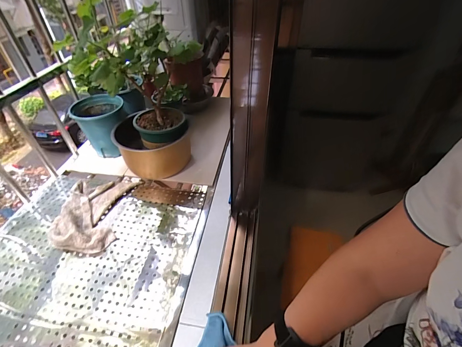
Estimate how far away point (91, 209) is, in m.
0.643
